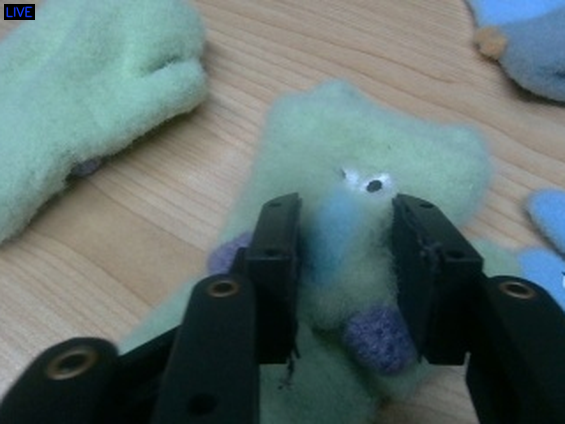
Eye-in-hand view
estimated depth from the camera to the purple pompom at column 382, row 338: 0.078 m.
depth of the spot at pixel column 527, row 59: 0.144 m.
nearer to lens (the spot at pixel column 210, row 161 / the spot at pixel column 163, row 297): The spot at pixel column 163, row 297.
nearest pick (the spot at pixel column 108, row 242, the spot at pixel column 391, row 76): The spot at pixel column 108, row 242.
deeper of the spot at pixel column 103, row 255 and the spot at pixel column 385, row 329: The spot at pixel column 103, row 255.
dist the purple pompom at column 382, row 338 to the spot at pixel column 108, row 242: 0.089 m.
